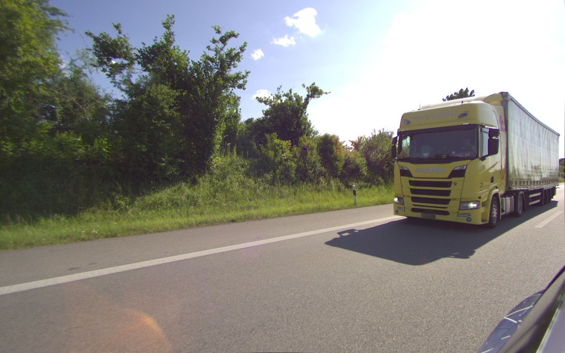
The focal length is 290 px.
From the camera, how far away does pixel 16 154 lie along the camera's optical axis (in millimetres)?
9585

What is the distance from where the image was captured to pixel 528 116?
1130 centimetres

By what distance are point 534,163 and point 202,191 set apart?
13.8m

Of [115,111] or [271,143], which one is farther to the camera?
[271,143]

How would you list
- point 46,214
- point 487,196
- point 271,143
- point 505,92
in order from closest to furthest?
1. point 487,196
2. point 46,214
3. point 505,92
4. point 271,143

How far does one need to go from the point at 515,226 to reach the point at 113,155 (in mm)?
13997

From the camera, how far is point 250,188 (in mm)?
14422

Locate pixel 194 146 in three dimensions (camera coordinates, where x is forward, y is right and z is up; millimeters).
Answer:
(13502, -3887, 1202)

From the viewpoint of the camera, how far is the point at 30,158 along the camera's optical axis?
9.64 meters

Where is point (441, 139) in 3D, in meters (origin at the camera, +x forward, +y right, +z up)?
(10.27, 5.72, 1.12)

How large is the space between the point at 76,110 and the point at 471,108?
15.3 m

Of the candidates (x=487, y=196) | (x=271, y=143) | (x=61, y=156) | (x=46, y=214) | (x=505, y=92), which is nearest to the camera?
(x=487, y=196)

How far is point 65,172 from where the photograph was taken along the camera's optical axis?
33.1 feet

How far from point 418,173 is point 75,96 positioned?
14.7 meters

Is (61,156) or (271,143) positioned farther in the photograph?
(271,143)

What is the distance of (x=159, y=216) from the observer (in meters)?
10.1

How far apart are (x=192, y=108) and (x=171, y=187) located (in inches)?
130

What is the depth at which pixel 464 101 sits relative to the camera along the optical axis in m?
9.16

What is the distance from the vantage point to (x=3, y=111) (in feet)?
29.5

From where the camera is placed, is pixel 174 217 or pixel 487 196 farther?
pixel 174 217

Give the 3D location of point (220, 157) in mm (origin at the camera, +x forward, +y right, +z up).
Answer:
(15997, -3206, 801)

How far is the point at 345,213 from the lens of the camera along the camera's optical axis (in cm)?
1088

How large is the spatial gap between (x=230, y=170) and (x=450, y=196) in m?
9.45
